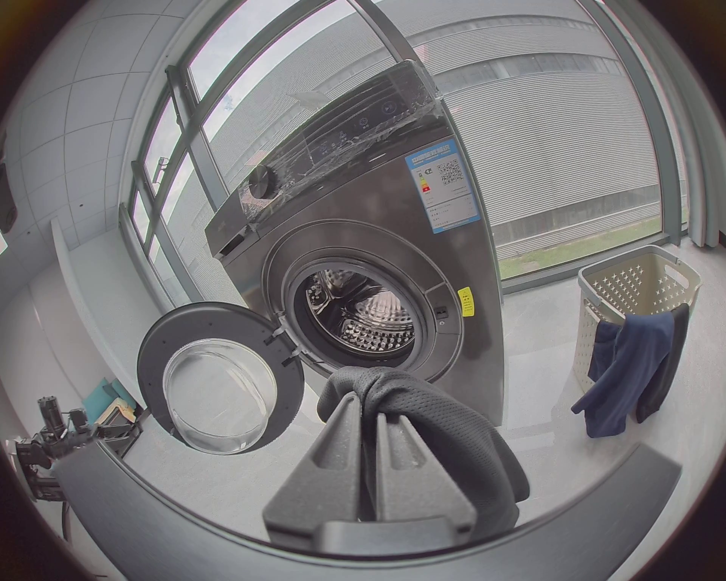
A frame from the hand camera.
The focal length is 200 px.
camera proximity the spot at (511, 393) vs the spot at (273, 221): the spot at (273, 221)
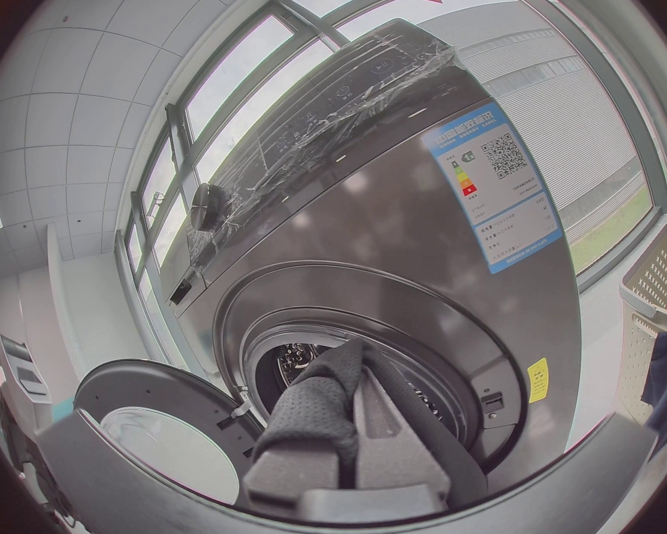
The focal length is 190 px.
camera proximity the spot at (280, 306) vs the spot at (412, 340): the spot at (412, 340)
